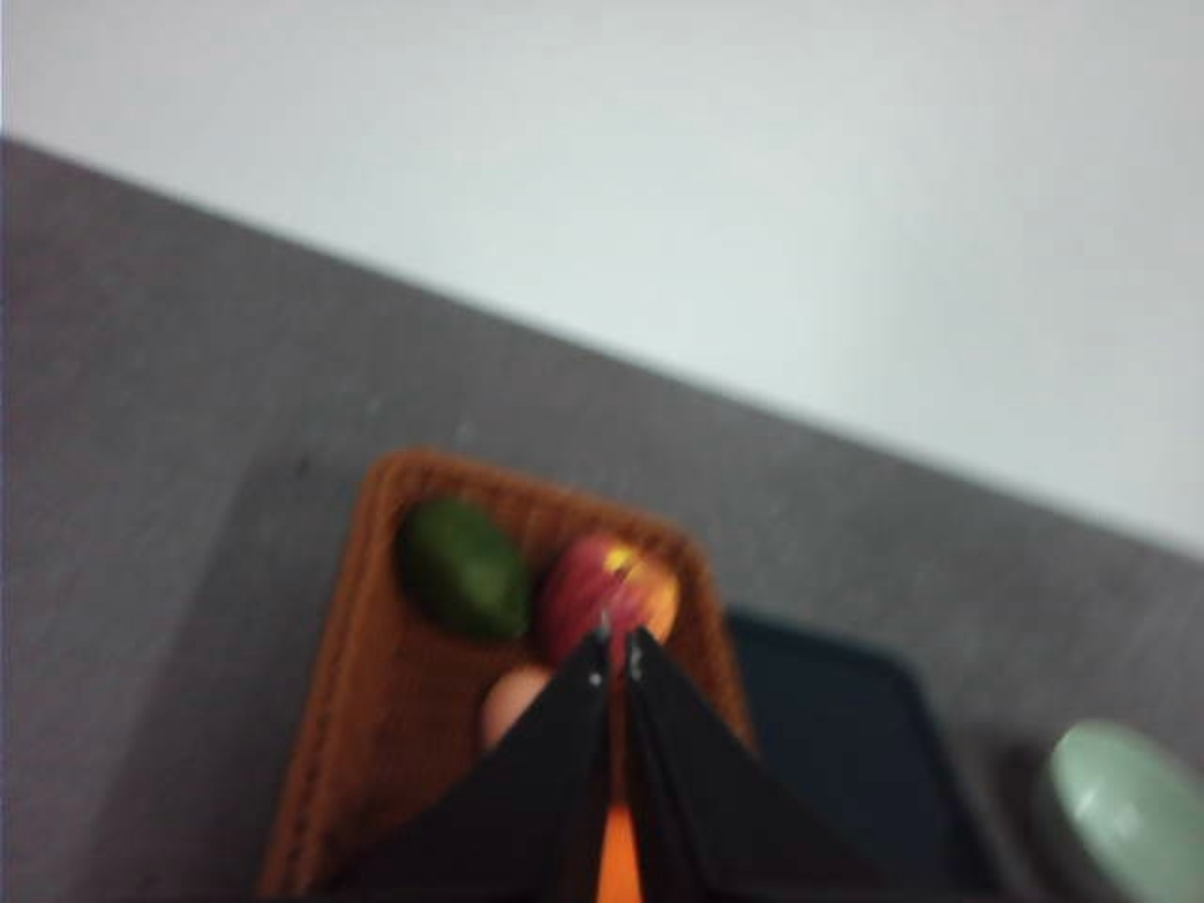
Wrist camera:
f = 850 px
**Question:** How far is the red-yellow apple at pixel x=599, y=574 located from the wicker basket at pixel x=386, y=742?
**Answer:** 12.3cm

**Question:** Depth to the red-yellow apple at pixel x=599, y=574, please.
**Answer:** 42.3cm

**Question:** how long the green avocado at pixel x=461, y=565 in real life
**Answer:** 8.4cm

